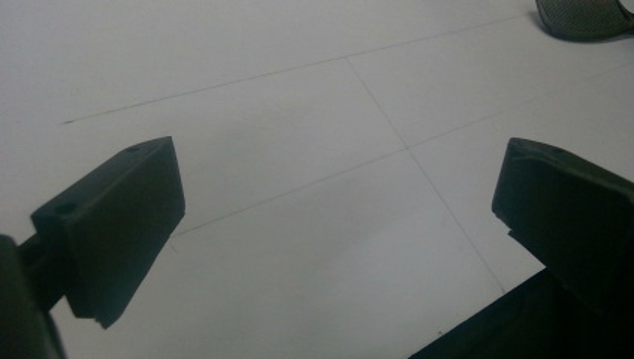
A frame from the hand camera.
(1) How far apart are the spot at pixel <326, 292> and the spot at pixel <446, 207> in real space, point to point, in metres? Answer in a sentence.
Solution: The distance from the spot at pixel <326, 292> to the spot at pixel <446, 207> is 0.098 m.
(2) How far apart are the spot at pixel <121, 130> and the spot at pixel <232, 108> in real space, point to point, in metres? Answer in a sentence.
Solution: The distance from the spot at pixel <121, 130> to the spot at pixel <232, 108> is 0.068 m.
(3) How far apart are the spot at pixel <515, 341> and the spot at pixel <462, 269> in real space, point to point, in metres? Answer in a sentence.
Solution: The distance from the spot at pixel <515, 341> to the spot at pixel <462, 269> is 0.044 m.
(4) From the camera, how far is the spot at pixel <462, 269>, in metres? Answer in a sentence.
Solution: The camera sees the spot at pixel <462, 269> at a depth of 0.194 m.
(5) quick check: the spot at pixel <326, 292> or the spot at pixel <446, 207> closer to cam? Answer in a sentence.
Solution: Looking at the spot at pixel <326, 292> and the spot at pixel <446, 207>, what sits nearer the lens is the spot at pixel <326, 292>.
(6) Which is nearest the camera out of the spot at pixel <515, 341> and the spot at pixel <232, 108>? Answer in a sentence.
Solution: Depth-wise, of the spot at pixel <515, 341> and the spot at pixel <232, 108>, the nearer is the spot at pixel <515, 341>.
